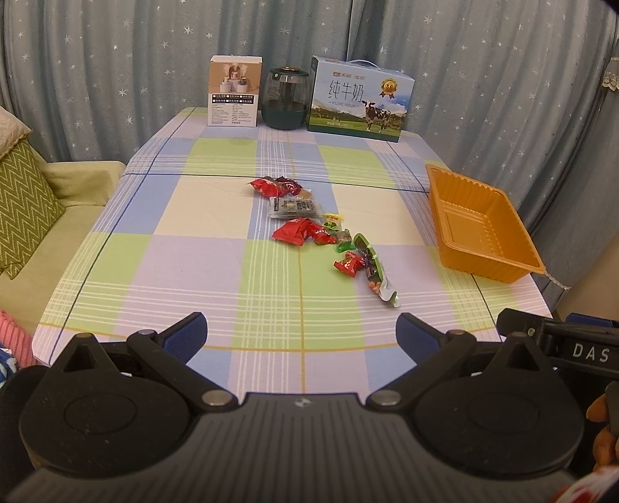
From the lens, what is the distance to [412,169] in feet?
2.199

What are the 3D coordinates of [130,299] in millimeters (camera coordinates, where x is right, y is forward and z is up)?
(-213, 311, -69)

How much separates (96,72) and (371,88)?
38.24 inches

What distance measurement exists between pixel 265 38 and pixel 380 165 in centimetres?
57.4

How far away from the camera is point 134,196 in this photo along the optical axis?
1.487 ft

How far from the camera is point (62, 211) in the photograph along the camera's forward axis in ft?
2.727

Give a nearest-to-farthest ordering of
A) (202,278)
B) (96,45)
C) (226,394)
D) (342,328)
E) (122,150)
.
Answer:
(226,394) < (342,328) < (202,278) < (96,45) < (122,150)

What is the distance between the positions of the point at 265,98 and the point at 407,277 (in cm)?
57.5

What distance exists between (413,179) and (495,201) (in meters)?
0.205

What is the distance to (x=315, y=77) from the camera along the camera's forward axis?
64.8 cm

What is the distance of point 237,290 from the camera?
34.9 cm

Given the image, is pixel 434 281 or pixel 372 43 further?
pixel 372 43

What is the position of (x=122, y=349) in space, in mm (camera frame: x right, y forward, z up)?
(-62, 80, -36)

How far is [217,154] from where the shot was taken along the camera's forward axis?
0.589 metres

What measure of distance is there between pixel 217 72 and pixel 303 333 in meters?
0.642

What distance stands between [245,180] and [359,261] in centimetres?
27.2

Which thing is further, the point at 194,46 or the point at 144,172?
the point at 194,46

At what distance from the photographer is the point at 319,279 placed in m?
0.380

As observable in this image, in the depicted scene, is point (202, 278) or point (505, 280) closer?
point (202, 278)

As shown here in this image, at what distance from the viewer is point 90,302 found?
292mm

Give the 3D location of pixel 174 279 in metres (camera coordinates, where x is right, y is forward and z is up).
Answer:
(-0.164, 0.345, -0.044)

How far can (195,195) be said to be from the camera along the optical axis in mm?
477

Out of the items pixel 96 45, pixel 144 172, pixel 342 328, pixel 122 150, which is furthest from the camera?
pixel 122 150
